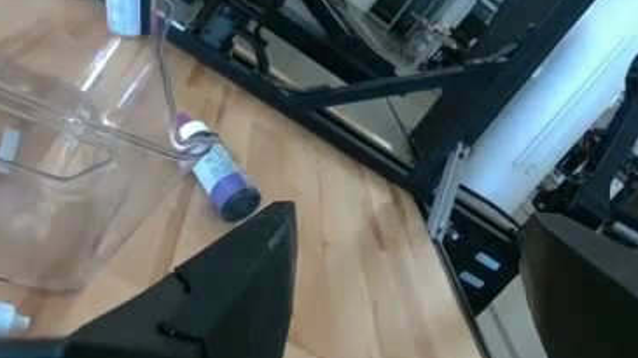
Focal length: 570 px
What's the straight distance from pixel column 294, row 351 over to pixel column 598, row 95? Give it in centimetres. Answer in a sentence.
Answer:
I'd say 382.8 centimeters.
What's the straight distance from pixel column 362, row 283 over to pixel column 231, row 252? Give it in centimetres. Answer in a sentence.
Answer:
I'd say 42.6 centimeters.
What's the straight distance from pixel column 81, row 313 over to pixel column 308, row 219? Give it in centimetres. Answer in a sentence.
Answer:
I'd say 26.9 centimeters.
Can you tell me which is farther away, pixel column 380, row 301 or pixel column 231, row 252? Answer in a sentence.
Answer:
My answer is pixel column 380, row 301.
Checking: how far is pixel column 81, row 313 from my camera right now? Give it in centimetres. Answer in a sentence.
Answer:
It's 29.2 centimeters away.
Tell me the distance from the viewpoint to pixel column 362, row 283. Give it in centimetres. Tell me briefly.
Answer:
About 49.9 centimeters from the camera.
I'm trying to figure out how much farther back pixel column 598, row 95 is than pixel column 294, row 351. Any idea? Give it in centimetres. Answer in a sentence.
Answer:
Pixel column 598, row 95 is farther by 325.9 centimeters.
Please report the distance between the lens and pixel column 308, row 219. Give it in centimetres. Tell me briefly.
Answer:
53.7 centimeters, roughly.
